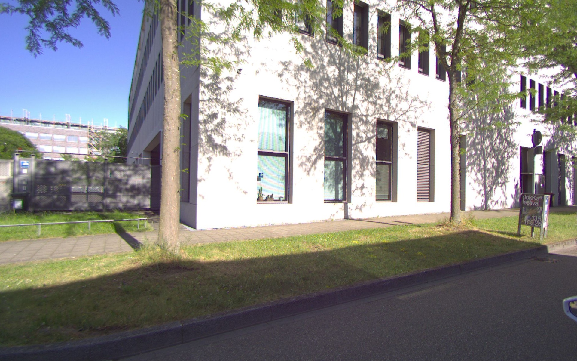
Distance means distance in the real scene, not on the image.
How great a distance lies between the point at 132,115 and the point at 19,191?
34.7 m

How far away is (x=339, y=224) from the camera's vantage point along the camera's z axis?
988 centimetres

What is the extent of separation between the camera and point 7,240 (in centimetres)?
668

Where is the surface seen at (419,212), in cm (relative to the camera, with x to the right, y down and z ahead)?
(625, 139, 1435)

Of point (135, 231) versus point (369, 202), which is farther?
point (369, 202)

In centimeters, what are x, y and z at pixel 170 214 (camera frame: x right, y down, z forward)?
(-195, 50, 480)

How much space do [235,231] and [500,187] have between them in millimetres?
19632

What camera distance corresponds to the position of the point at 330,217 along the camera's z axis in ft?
39.6

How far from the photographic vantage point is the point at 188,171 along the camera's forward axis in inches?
408

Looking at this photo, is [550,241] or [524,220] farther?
[524,220]

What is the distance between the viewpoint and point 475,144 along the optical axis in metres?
18.4

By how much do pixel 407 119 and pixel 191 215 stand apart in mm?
11277

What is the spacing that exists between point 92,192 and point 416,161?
627 inches

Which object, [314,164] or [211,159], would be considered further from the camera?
[314,164]

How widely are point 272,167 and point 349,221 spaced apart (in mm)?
36508

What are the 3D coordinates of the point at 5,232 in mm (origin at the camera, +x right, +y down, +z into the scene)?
(-7052, 1191, 7306)

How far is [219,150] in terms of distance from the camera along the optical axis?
32.5 ft

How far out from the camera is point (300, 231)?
858 cm

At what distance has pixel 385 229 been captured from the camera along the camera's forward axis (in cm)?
889

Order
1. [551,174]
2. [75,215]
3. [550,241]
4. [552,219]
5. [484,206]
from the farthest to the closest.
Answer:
[551,174] > [484,206] > [552,219] > [75,215] > [550,241]

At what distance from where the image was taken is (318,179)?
12.0m

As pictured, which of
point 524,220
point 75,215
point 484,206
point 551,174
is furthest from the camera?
point 551,174

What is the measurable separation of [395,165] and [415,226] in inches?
233
